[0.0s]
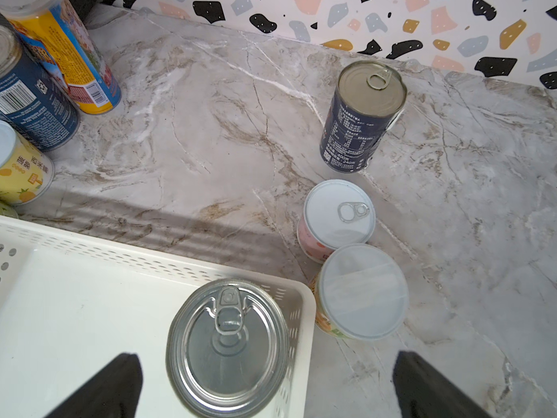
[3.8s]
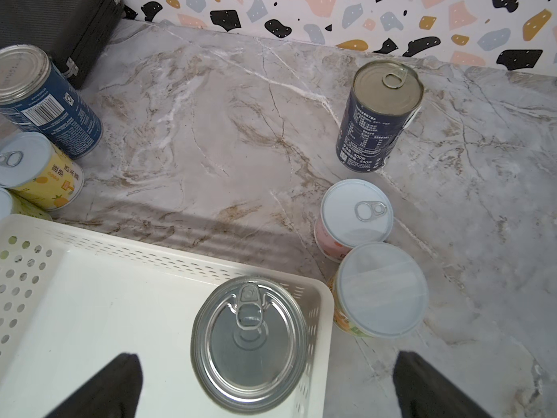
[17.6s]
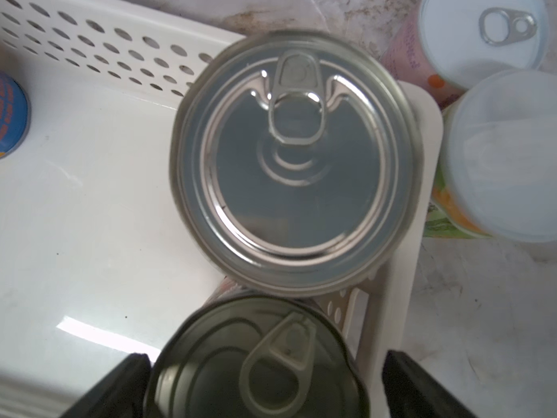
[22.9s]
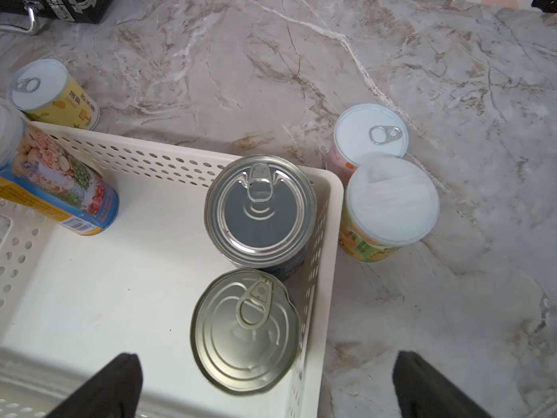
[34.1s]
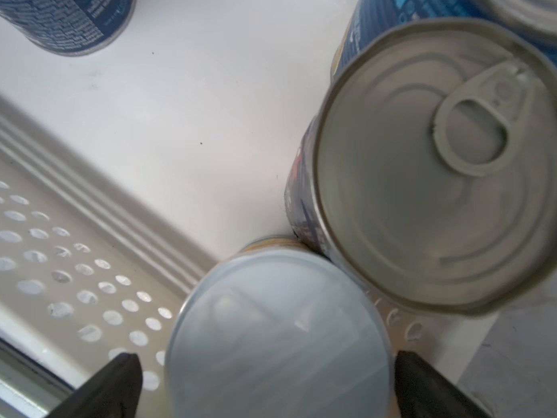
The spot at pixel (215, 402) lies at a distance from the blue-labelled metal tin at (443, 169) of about 9.4 cm.
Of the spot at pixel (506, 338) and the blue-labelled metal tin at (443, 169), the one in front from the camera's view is the blue-labelled metal tin at (443, 169).
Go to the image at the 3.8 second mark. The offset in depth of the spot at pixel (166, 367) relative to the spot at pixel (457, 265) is -4.4 cm.
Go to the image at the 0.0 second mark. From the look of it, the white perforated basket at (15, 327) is 27.5 cm from the camera.
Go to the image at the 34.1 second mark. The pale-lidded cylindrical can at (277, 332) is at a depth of 8.7 cm.
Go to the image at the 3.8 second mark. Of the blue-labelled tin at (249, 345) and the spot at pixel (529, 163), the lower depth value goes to the blue-labelled tin at (249, 345).
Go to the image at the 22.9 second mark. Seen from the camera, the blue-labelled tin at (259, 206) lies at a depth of 20.7 cm.
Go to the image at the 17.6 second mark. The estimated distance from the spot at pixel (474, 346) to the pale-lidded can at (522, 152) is 14.6 cm.
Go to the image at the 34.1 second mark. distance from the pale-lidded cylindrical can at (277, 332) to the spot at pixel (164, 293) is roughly 10.4 cm
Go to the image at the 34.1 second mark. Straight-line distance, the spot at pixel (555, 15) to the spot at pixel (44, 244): 20.7 cm.
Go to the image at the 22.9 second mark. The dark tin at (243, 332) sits 17.9 cm from the camera.
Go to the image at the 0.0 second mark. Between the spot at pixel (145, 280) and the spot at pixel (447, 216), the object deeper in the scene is the spot at pixel (447, 216).
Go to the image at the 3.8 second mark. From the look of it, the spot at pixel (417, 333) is 29.8 cm from the camera.
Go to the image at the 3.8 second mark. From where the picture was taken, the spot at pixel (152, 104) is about 42.7 cm away.
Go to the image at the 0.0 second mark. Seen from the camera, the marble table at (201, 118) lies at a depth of 39.6 cm.
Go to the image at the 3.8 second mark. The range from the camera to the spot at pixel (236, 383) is 18.4 cm.
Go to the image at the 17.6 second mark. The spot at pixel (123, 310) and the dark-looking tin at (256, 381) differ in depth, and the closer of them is the dark-looking tin at (256, 381).
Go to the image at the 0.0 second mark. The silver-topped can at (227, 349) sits 18.7 cm from the camera.
